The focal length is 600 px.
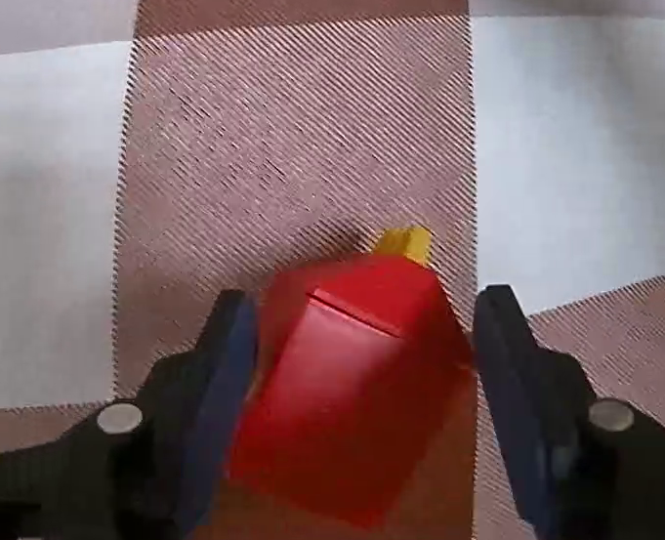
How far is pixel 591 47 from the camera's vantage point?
0.578 ft

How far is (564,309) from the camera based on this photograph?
17.3 cm

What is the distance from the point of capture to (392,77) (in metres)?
0.16

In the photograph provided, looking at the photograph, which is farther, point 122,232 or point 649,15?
point 649,15

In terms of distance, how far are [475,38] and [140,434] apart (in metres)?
0.14

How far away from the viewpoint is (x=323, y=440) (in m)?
0.12

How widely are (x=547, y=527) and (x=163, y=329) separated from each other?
0.333ft

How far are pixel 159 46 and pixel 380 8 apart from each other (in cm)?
6.3

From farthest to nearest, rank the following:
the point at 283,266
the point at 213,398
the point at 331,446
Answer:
the point at 283,266, the point at 331,446, the point at 213,398

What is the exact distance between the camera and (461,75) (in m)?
0.16

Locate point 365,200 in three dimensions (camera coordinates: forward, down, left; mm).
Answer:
(157, -18, -9)

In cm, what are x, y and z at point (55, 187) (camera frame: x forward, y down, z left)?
(14.0, -1.8, 7.0)

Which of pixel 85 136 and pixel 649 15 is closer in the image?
pixel 85 136

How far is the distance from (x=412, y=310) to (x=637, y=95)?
0.12 m

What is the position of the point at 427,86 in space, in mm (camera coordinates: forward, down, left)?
(162, -51, -27)

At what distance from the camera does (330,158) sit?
0.509ft

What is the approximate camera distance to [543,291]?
171 millimetres

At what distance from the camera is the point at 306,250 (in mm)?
154

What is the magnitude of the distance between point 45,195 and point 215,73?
2.15 inches

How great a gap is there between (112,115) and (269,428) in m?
0.09

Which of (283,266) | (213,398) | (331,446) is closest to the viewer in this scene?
(213,398)

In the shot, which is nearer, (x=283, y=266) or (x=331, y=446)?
(x=331, y=446)

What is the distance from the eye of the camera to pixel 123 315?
0.472ft
